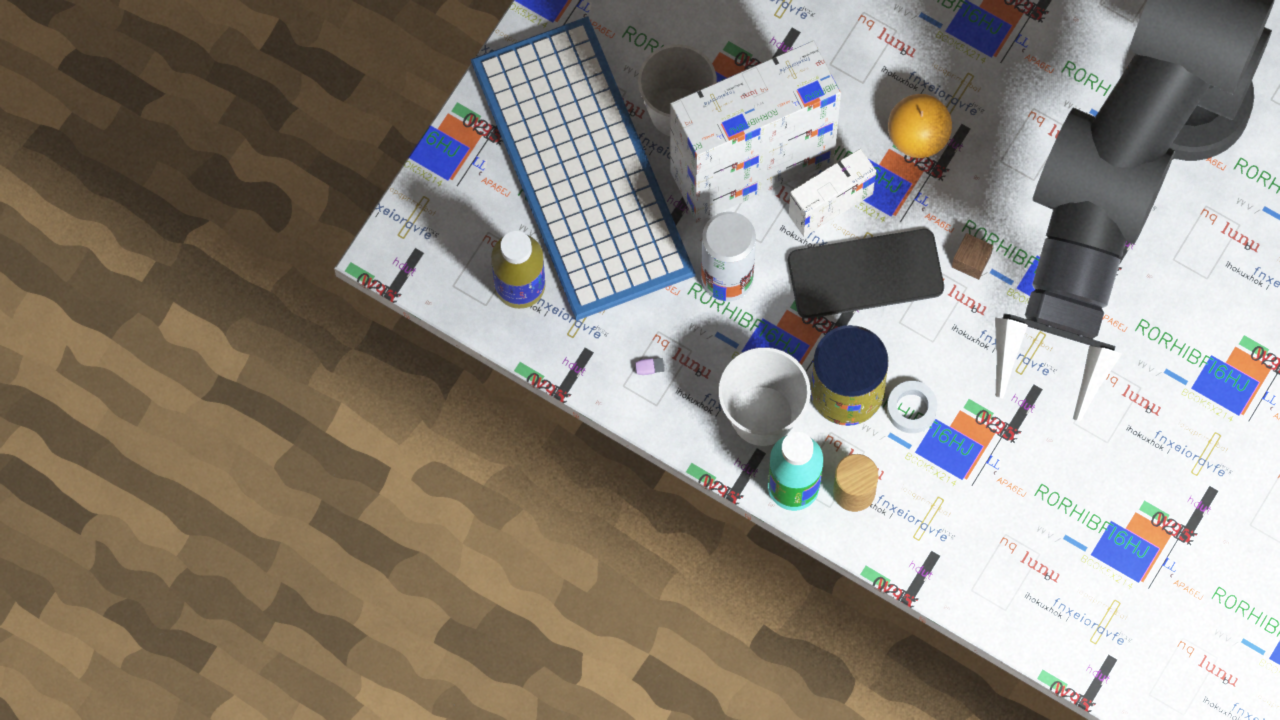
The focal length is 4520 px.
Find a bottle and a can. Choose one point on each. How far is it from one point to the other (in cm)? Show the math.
Bottle: at (795, 471), depth ≈ 441.8 cm
Can: at (849, 375), depth ≈ 445.4 cm
Difference in the image plane ≈ 10.8 cm
Depth difference = 445.4 - 441.8 = 3.6 cm
Total distance = √(difference in the image plane² + depth difference²) = √(10.8² + 3.6²) = 11.4 cm
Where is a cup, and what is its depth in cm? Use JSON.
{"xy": [764, 394], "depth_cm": 455.9}
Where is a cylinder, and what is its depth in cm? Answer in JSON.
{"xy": [855, 482], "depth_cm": 446.8}
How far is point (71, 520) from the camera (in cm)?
544.1
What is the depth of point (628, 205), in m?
4.61
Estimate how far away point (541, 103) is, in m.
4.64
